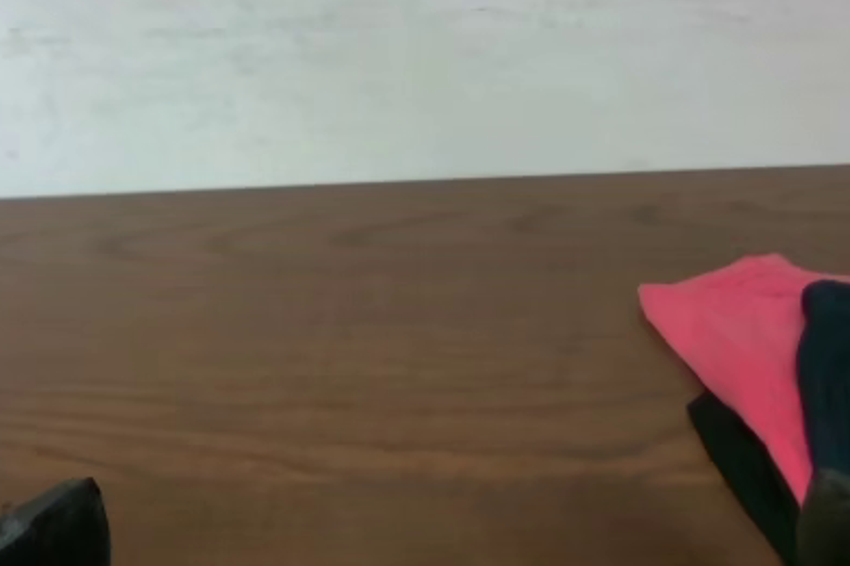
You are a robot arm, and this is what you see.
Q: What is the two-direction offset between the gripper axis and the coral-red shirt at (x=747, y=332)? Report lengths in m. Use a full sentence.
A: To center the coral-red shirt at (x=747, y=332) on the tool axis, the gripper moves 0.156 m right and 0.109 m down.
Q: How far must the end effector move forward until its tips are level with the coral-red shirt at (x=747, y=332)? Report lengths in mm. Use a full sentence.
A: Along the tool axis, the coral-red shirt at (x=747, y=332) sits beyond the tool tip by 253 mm.
